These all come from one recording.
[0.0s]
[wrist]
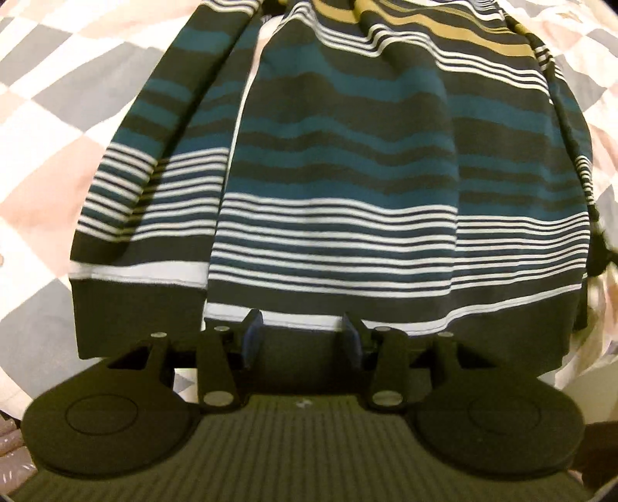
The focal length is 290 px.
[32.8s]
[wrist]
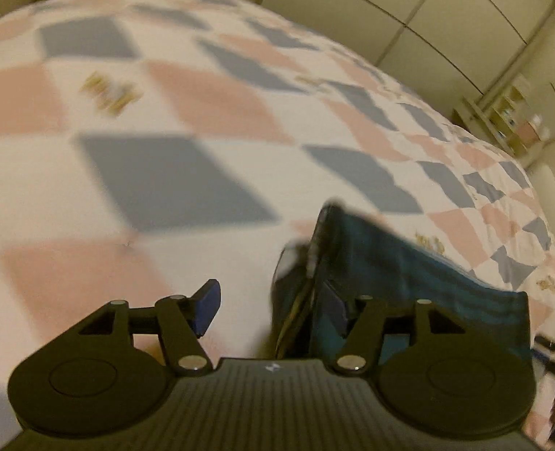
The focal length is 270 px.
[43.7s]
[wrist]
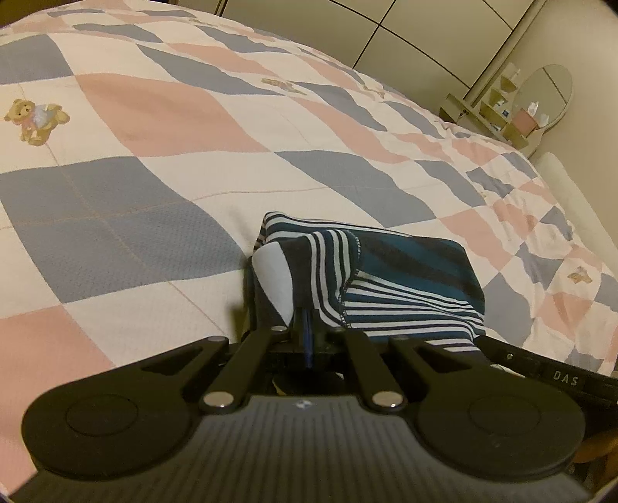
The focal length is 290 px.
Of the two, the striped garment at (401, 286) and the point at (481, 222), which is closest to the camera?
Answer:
The striped garment at (401, 286).
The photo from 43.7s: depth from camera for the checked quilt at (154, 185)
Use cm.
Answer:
19.0 centimetres.
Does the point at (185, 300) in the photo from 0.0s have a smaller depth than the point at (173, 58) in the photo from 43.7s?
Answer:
Yep.
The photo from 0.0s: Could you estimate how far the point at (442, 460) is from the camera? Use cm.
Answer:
3.9 centimetres.
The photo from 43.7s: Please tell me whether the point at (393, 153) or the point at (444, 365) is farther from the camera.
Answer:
The point at (393, 153).
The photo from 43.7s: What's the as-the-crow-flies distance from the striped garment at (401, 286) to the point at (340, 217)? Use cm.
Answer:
10.2 centimetres.
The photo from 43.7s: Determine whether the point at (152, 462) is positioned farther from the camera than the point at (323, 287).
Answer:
Nope.
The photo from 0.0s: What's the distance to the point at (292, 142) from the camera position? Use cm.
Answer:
18.8 centimetres.
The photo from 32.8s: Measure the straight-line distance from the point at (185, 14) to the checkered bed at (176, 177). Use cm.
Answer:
48.2 centimetres.
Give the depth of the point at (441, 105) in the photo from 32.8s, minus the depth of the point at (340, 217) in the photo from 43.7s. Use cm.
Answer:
128.9 centimetres.
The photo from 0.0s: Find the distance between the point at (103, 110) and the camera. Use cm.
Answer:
19.3 centimetres.
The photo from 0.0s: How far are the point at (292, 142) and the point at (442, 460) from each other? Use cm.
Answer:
19.0 centimetres.
